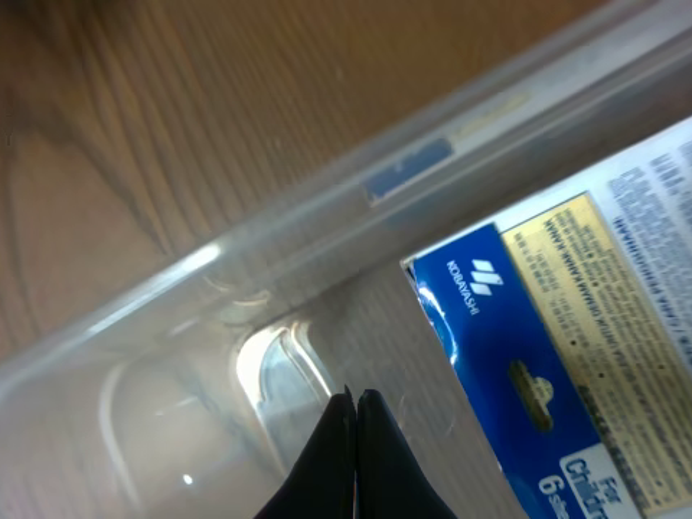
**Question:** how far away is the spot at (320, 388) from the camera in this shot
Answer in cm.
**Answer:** around 17.9 cm

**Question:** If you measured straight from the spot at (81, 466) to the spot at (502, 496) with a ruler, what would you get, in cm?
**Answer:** around 17.3 cm

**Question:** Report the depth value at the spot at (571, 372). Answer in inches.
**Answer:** around 5.0 in

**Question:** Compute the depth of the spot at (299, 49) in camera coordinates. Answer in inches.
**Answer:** around 7.1 in

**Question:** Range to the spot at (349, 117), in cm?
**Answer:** around 17.7 cm

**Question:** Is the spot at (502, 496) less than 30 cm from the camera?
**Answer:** yes

